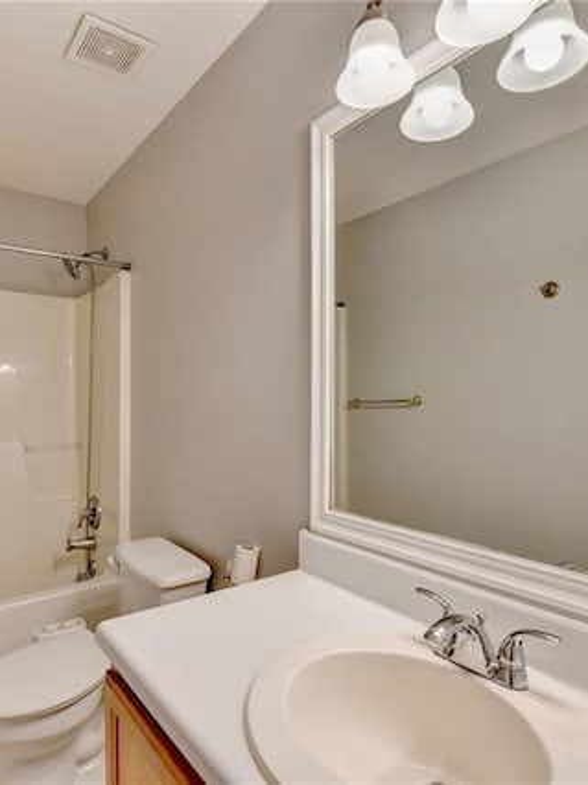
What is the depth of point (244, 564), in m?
1.297
